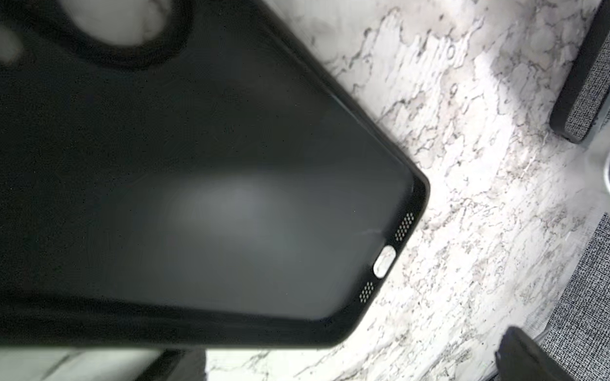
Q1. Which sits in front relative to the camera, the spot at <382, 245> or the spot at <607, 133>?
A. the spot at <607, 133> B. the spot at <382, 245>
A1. A

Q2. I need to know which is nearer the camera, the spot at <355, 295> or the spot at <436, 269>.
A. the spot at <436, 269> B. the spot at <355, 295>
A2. B

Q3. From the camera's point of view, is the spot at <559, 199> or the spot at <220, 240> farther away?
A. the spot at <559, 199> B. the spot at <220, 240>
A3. A

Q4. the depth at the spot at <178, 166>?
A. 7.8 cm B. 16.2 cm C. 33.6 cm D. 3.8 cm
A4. A

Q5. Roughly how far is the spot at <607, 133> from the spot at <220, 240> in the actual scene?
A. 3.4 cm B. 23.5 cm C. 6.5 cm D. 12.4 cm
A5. D

